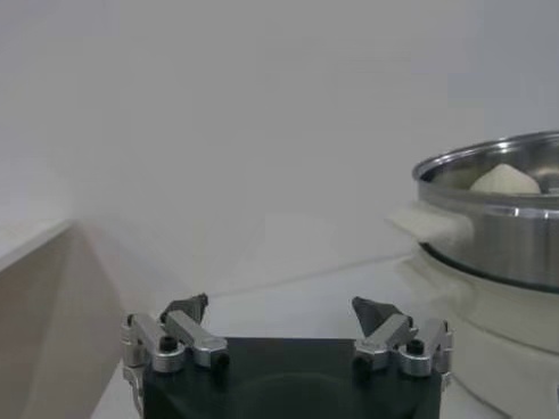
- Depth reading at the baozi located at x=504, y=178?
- About 44.1 centimetres.
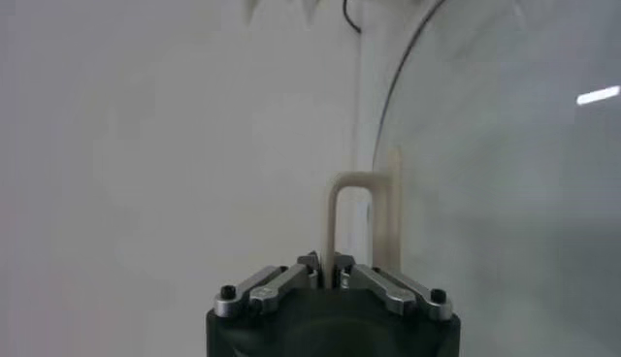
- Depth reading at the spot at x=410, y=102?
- About 36.8 centimetres.
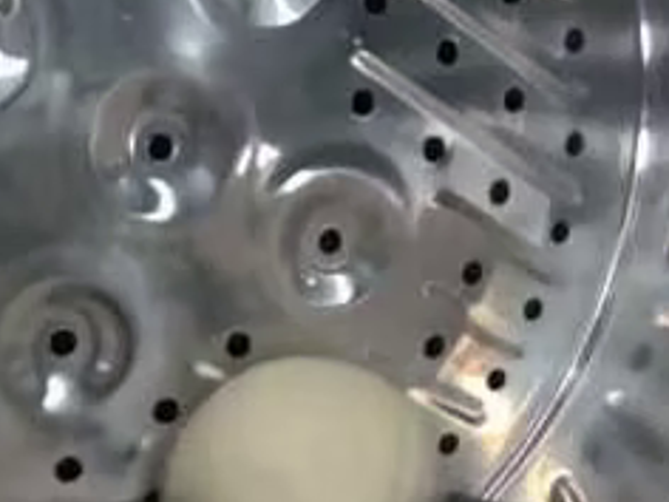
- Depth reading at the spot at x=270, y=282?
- About 23.7 centimetres.
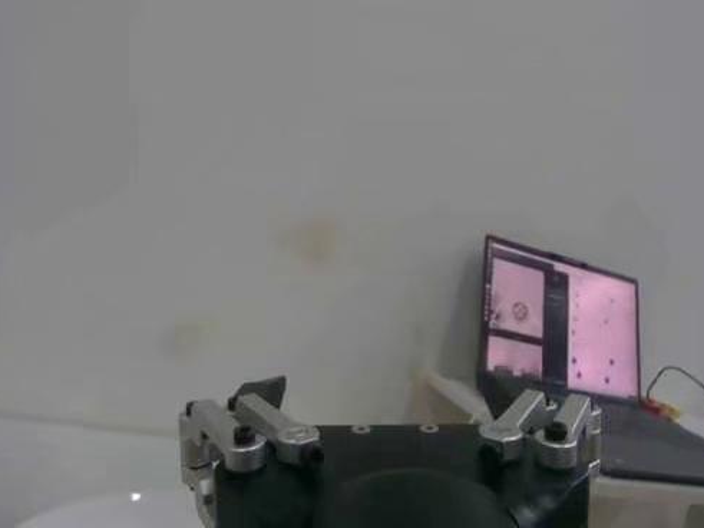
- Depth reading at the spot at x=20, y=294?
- About 61.7 centimetres.
